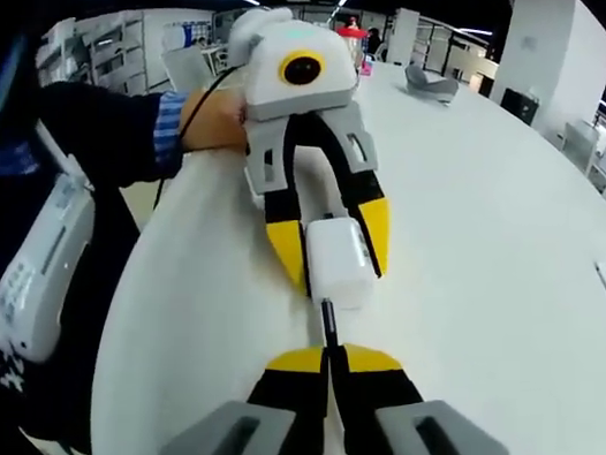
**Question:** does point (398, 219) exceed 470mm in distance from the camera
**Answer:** no

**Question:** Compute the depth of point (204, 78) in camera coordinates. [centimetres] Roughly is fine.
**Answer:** 119cm

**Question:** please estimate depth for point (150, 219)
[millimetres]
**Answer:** 207mm

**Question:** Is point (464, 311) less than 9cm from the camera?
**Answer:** no

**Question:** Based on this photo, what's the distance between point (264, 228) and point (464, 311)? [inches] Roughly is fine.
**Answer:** 7in

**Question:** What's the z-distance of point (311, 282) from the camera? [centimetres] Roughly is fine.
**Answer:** 13cm

